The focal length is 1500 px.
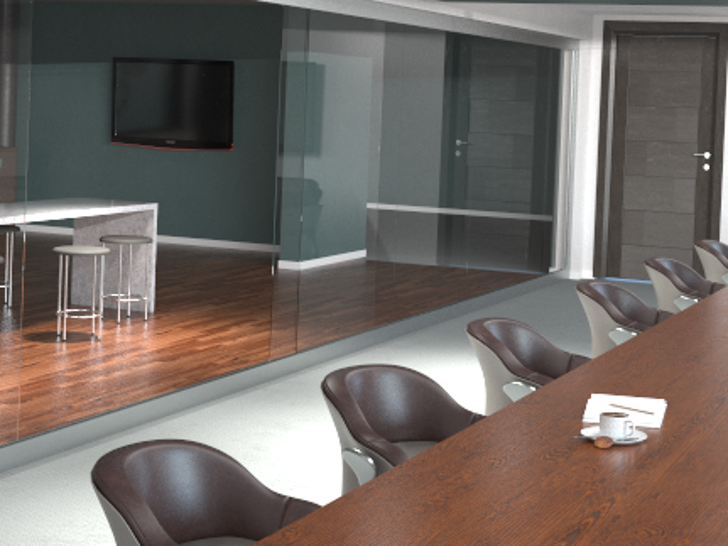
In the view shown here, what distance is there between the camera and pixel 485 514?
2706 millimetres

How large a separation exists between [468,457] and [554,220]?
8933 millimetres

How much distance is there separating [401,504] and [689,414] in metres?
1.12

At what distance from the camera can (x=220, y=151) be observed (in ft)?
45.1

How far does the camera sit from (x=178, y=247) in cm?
1369

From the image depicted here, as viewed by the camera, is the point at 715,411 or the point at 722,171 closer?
the point at 715,411

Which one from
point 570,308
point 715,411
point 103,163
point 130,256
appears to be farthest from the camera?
point 103,163

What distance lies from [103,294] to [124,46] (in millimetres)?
4824

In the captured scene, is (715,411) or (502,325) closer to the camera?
(715,411)

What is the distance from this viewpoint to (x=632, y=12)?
38.6ft

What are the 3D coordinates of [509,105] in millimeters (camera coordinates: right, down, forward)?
(1045, -1201, 10687)

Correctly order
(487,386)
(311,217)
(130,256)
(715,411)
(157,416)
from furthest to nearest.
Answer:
(130,256), (311,217), (157,416), (487,386), (715,411)

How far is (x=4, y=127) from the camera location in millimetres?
5523

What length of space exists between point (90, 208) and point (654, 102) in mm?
5142

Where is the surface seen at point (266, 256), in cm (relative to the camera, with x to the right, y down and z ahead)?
(-86, -15, 1326)

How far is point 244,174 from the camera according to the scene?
13.7 meters

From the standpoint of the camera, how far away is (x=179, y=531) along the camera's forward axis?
9.62ft

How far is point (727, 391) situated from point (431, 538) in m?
1.62

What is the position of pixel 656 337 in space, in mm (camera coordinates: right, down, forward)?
(937, 205, 4803)

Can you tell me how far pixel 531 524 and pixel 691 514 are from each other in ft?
1.04

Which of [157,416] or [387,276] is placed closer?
[157,416]

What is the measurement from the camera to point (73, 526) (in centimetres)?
503

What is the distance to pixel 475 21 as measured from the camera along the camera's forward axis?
986 centimetres
